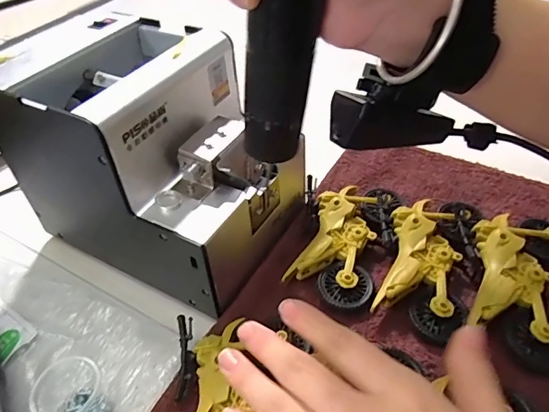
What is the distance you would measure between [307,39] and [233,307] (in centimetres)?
17.4

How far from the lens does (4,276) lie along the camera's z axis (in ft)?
1.13

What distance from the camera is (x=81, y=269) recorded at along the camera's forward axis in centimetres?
34.9

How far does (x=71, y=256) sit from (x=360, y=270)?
0.23m

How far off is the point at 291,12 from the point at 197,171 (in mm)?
115

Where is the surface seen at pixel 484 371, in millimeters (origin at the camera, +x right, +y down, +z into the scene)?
(88, 69, 191)

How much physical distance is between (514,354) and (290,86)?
20.5cm

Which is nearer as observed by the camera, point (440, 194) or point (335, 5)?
point (335, 5)

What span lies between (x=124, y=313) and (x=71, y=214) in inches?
3.34

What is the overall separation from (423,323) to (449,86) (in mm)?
146

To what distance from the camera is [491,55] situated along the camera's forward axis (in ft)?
0.73

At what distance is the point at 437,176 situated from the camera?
0.40 m

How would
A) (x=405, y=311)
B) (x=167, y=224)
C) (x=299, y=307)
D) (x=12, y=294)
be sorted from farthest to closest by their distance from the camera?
(x=12, y=294) → (x=405, y=311) → (x=167, y=224) → (x=299, y=307)

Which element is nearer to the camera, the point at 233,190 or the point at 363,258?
the point at 233,190

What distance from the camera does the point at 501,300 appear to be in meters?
0.28

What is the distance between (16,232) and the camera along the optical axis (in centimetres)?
38.3

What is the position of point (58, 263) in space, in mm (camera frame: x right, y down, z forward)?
(-173, 46, 355)

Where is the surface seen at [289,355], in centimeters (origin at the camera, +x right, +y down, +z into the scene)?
(0.7, 6.9, 20.7)

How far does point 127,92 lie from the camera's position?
10.50 inches

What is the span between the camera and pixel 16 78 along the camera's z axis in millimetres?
278

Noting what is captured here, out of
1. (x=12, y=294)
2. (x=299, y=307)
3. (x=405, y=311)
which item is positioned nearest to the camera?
(x=299, y=307)

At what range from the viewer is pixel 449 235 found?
13.18 inches
